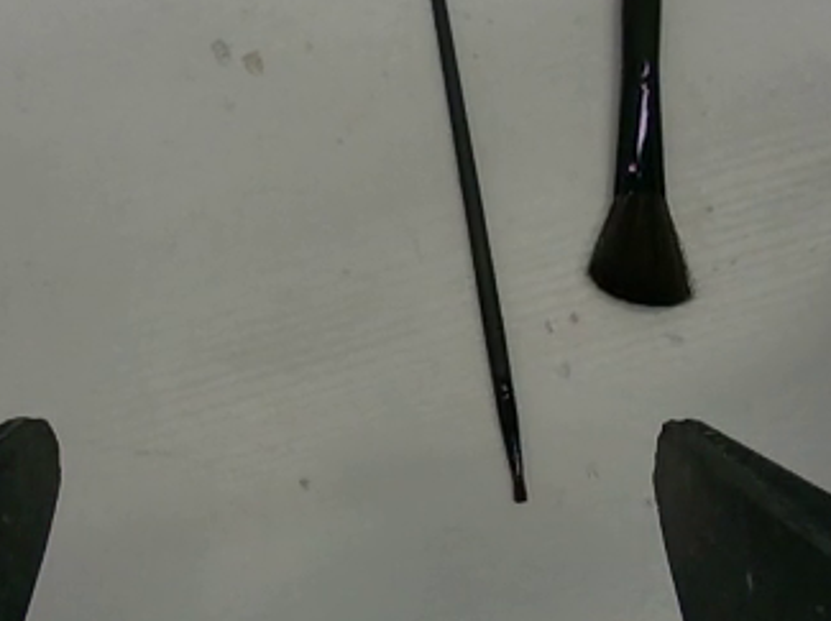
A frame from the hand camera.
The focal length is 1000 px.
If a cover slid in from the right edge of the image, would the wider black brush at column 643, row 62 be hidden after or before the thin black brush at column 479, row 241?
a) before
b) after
a) before
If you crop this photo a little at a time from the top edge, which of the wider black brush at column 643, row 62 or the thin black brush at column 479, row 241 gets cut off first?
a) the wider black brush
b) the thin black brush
a) the wider black brush
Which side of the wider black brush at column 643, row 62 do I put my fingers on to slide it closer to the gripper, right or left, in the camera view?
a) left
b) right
b) right
